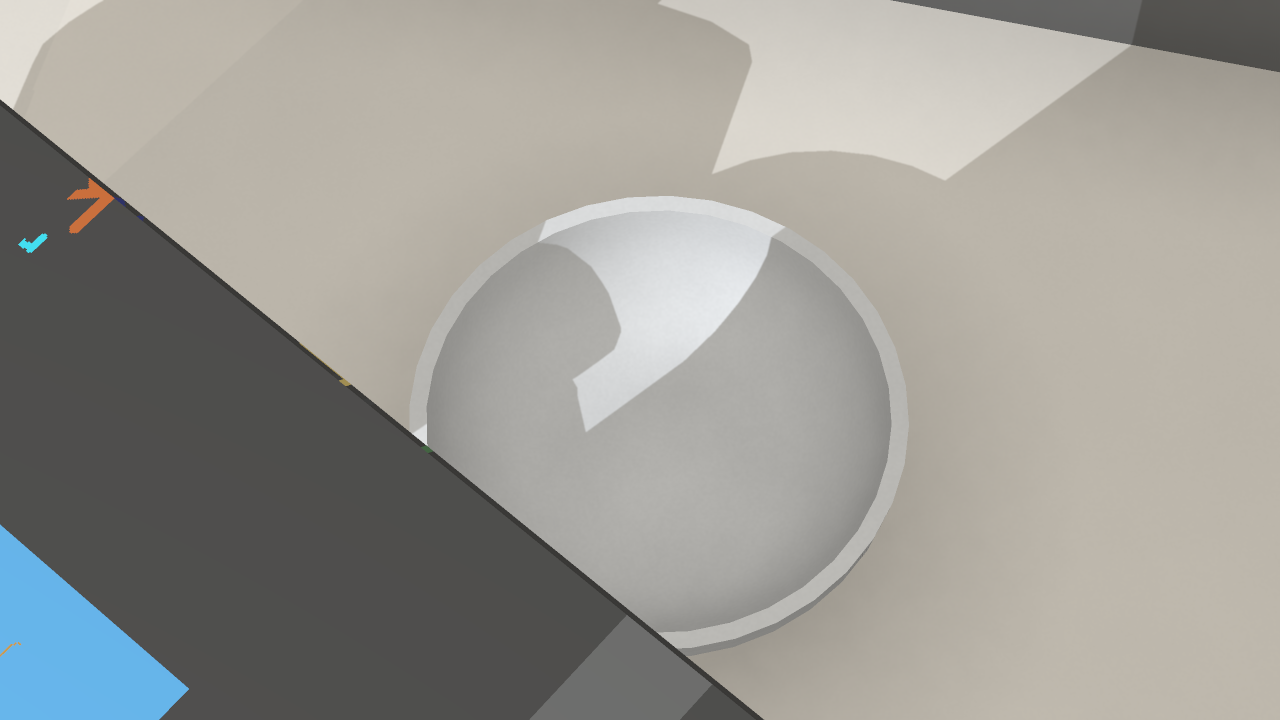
What's the straight distance from the spot at pixel (187, 590) over to the bowl at pixel (674, 409) in mm? 246mm
The spot at pixel (380, 398) vs the spot at pixel (247, 625): how much deeper into the scene is the first in mm? 248mm
Estimate the camera's range to the bowl at pixel (674, 409). Measure in mm. 581mm
The spot at pixel (380, 398) to the spot at pixel (611, 107), how far in mm? 74mm
Estimate the camera's range to the spot at pixel (187, 590). Measure in mm. 341mm
